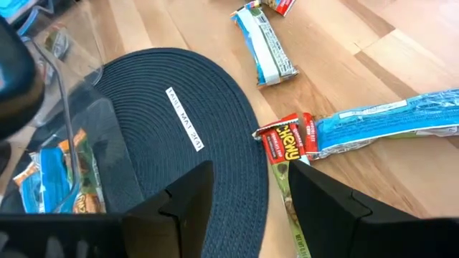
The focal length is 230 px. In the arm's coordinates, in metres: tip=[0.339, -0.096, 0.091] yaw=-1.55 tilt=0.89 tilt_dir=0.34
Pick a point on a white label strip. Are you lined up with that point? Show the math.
White label strip: at (196, 142)
Where the gripper would land if it went straight down: (287, 206)
Gap right in the picture ≈ -0.087 m
Gap up in the picture ≈ 0.070 m
Picture right, in the arm's axes = (cos(yaw), sin(yaw)) = (cos(-1.55), sin(-1.55)) = (0.021, -1.000)
Picture up, in the arm's axes = (-sin(yaw), cos(yaw)) = (1.000, 0.021)
Move = gap right × picture right + gap up × picture up = -0.087 × (0.021, -1.000) + 0.070 × (1.000, 0.021) = (0.068, 0.088) m
New position = tip + move = (0.339, -0.096) + (0.068, 0.088) = (0.407, -0.008) m
Length of the move = √(0.068² + 0.088²) = 0.111 m
Lined up (within 0.02 m)? 0.111 ≥ 0.02, so no
